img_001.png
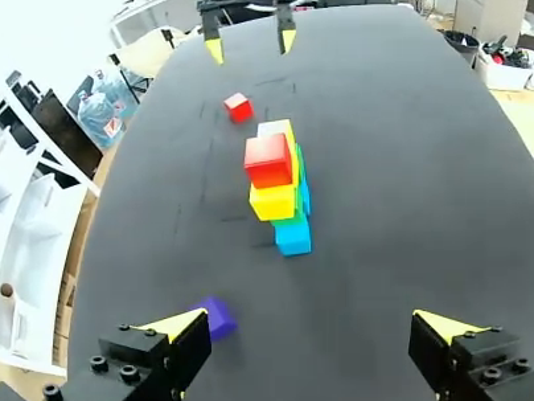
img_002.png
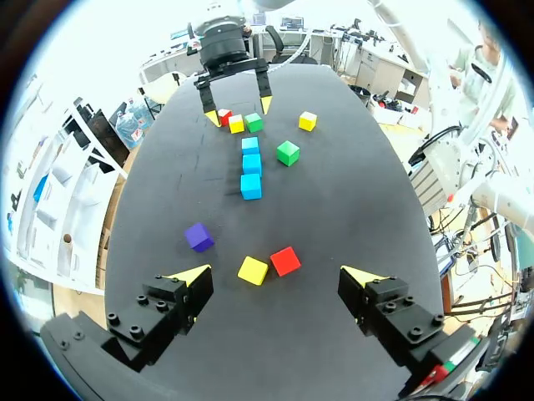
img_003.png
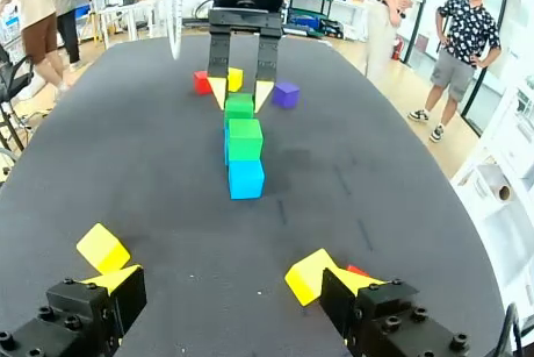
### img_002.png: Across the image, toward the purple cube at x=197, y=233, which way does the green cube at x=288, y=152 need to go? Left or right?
left

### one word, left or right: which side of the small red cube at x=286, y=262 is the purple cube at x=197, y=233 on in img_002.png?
left

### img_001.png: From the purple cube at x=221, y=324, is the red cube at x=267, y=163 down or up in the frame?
up

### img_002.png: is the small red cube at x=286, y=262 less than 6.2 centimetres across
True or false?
True.

